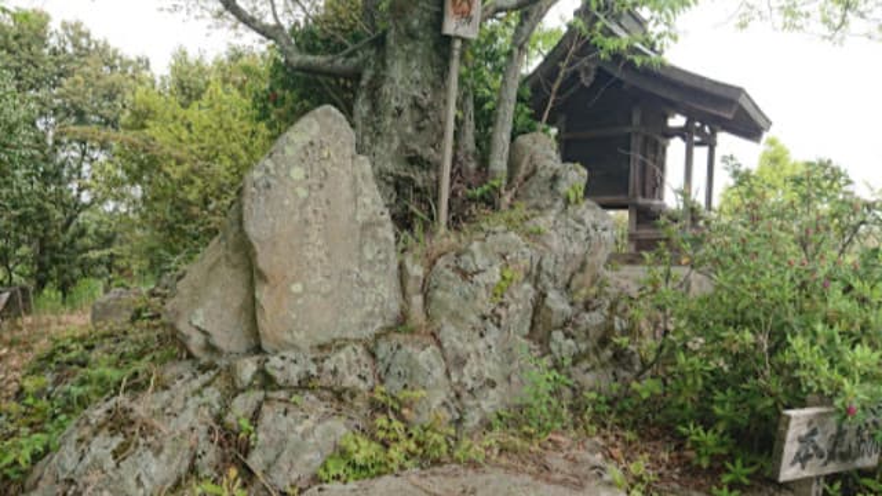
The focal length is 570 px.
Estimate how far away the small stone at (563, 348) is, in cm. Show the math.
Opposite edges: (561, 330), (561, 362)
Physical size ~ 29.0 cm
Size in pixels = 362 - 330 = 32 px
Distance = focal length * physical size / size in pixels = 570 * 29.0 / 32 = 516.6 cm
